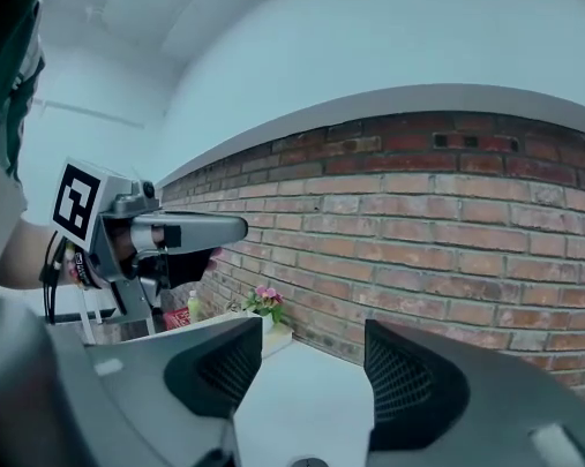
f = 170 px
Given 60 cm, is the spot at (203,292) nearer the camera than that? Write 1 for yes and 0 for no.
0

Depth check: which is nearer the camera, the spot at (241,110) or the spot at (395,246)?
The spot at (395,246).

Taking depth into account, what's the distance between the spot at (419,241) and the spot at (203,292)? Roughly is fine.
roughly 109 cm

Tell me the distance from the viewpoint to the spot at (252,191). Roughly is fine.
I'd estimate 71 cm.

Quick one: depth of the spot at (328,203)? Roughly is fine.
Roughly 50 cm from the viewpoint.

Quick one: depth of the spot at (419,241)? Roughly is fine.
Looks like 34 cm.

Quick one: depth of the spot at (466,249)? Roughly is fine.
The depth is 27 cm.

